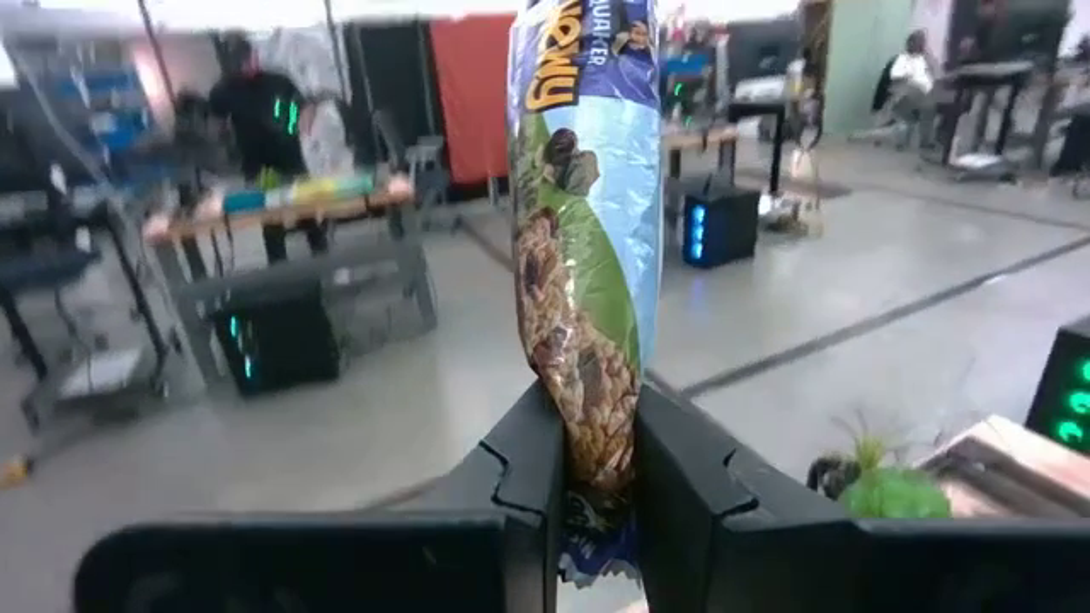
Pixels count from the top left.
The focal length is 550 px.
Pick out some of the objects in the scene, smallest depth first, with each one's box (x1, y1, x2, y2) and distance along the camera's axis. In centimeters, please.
green plant: [807, 414, 952, 519], 56.9 cm
wooden workbench: [918, 415, 1090, 518], 83.4 cm
wooden workbench: [143, 184, 414, 243], 222.2 cm
black computer tower: [211, 283, 341, 397], 262.4 cm
black desk: [0, 203, 167, 381], 263.5 cm
black computer tower: [681, 179, 761, 269], 375.4 cm
red fabric panel: [431, 15, 514, 184], 409.6 cm
black desk: [727, 99, 790, 196], 416.4 cm
black desk: [940, 61, 1034, 165], 506.2 cm
black office chair: [848, 56, 920, 150], 554.6 cm

